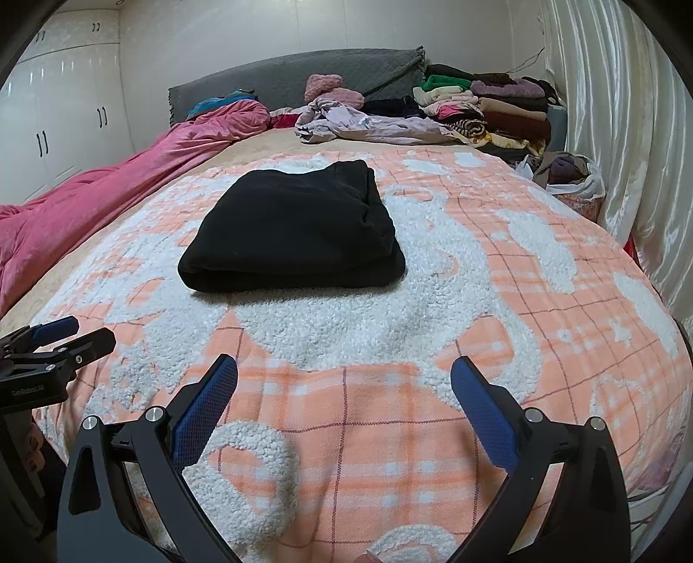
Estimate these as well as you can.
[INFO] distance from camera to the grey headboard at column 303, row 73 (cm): 153.1
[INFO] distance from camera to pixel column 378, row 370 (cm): 16.1
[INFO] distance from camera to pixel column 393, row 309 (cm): 19.8
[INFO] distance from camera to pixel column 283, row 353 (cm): 17.6
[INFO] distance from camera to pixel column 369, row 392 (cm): 15.0
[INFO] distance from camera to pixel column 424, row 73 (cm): 140.5
